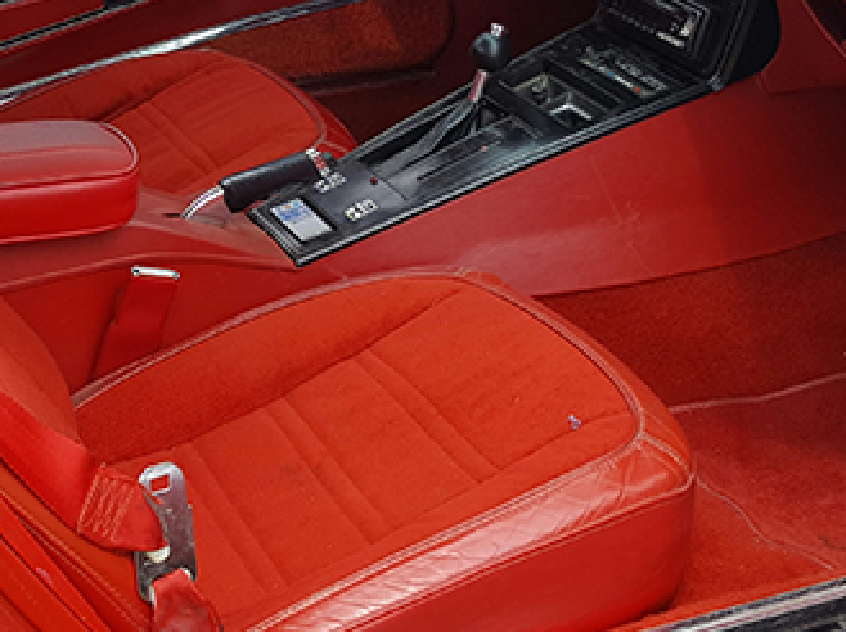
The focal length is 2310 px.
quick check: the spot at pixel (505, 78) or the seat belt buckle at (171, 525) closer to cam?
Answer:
the seat belt buckle at (171, 525)
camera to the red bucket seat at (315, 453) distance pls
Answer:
~1.81 metres
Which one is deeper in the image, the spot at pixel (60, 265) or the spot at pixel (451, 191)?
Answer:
the spot at pixel (451, 191)
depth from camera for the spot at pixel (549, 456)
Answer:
~1.75 metres
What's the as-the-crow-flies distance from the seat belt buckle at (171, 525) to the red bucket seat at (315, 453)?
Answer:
~0.32 metres
